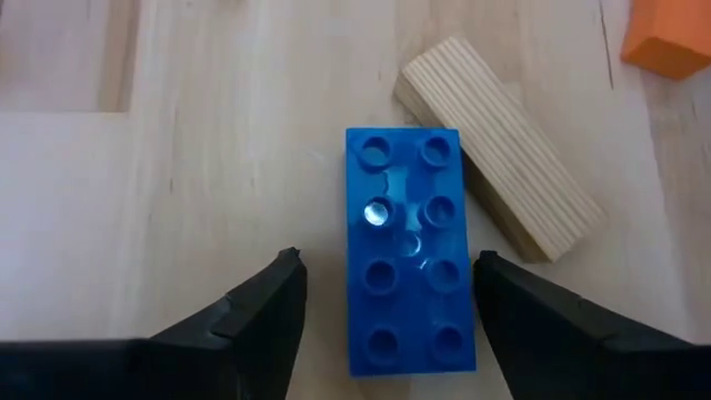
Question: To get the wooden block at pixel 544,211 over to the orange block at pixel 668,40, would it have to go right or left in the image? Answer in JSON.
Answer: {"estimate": "right"}

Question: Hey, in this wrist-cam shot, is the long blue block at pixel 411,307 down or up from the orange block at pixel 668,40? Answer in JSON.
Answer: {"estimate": "down"}

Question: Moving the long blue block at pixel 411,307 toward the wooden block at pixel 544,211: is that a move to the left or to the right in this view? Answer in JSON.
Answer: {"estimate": "right"}

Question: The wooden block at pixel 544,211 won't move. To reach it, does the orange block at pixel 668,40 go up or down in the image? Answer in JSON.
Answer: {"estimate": "down"}

